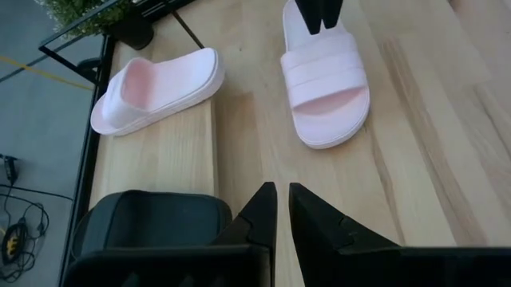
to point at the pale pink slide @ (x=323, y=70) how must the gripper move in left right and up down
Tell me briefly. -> Slide 6.8 cm right and 3.5 cm up.
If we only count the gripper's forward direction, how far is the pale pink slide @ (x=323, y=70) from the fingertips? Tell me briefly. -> Approximately 22.5 cm.
